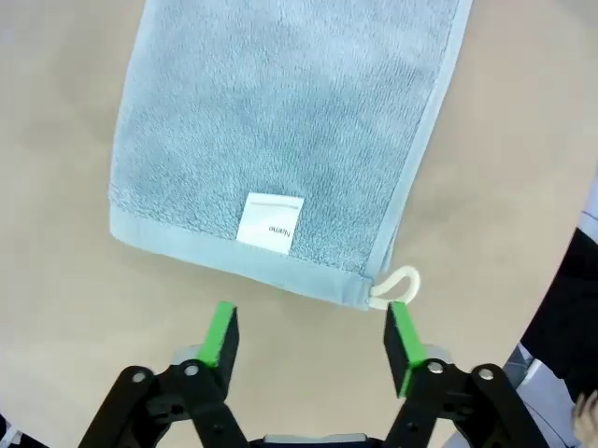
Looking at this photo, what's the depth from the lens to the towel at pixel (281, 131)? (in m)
Roughly 0.177 metres.
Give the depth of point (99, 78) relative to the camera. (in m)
Roughly 0.165 metres.
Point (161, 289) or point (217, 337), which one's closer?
Point (217, 337).
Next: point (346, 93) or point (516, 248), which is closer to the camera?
Point (346, 93).
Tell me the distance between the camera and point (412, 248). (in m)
Roughly 0.202 metres.
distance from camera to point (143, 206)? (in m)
Roughly 0.190 metres.
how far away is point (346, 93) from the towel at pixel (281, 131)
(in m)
Roughly 0.040 metres.
